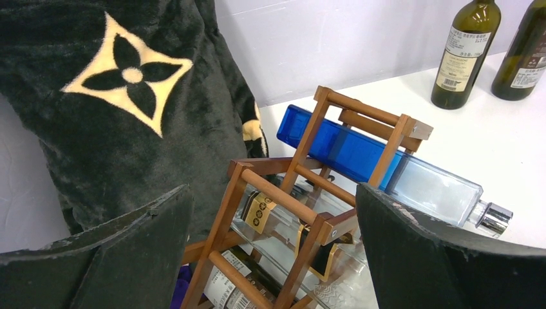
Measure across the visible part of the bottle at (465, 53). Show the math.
Physical size ≈ 7.5 cm
Opposite edges: (445, 45), (482, 60)
Size in the image = √((482 − 445)² + (60 − 45)²) = 40 px
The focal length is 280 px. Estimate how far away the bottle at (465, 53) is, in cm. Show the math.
Depth = focal length × physical size / size in the image = 280 × 7.5 / 40 = 52.5 cm
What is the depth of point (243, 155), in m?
0.44
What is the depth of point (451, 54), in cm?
54.4
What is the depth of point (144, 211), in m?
0.10
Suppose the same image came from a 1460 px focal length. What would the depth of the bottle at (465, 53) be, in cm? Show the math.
Depth = focal length × physical size / size in the image = 1460 × 7.5 / 40 = 273.8 cm
